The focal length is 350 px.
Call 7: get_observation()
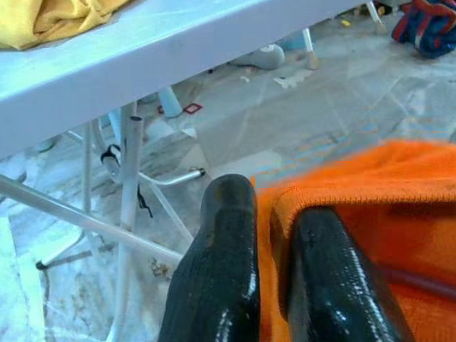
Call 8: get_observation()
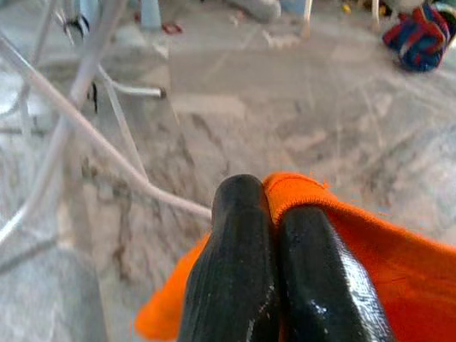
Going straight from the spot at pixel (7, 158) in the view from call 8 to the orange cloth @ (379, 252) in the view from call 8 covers 105 cm.
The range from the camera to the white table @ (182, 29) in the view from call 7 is 29 cm.
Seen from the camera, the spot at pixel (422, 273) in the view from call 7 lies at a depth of 9 cm.
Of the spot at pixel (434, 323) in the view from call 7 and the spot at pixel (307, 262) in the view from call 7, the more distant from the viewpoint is the spot at pixel (434, 323) in the view from call 7.
